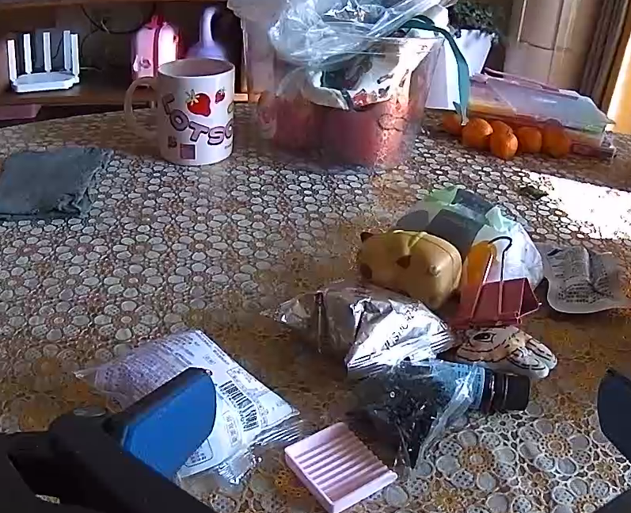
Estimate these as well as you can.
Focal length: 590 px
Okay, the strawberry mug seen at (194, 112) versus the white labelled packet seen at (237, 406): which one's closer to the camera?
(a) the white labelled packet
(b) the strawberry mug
a
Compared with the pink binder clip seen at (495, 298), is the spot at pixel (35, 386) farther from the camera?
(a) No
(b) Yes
a
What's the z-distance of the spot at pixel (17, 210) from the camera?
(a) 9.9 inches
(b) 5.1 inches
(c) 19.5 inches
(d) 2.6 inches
c
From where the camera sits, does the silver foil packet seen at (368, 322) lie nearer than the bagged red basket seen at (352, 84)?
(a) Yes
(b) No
a
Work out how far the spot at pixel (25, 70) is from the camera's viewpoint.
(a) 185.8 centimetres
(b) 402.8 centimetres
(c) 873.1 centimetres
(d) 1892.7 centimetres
a
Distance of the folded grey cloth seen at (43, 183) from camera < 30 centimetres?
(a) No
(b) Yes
a
